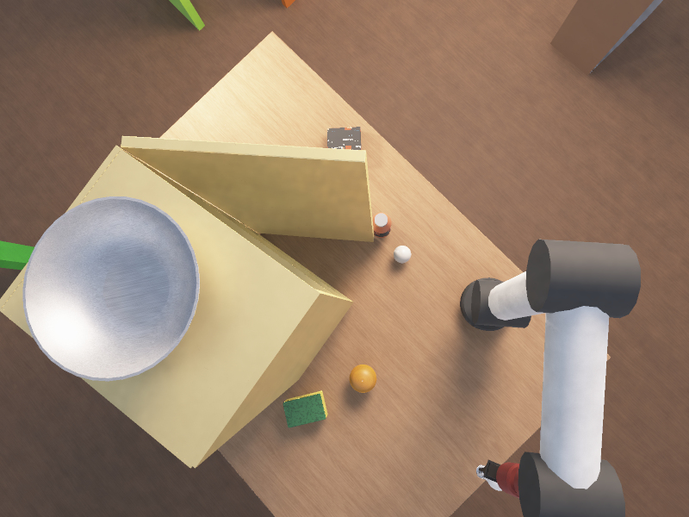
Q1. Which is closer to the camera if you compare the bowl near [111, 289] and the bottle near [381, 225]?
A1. bowl

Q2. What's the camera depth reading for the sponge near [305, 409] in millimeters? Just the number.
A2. 1065

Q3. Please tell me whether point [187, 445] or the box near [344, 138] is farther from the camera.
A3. box near [344, 138]

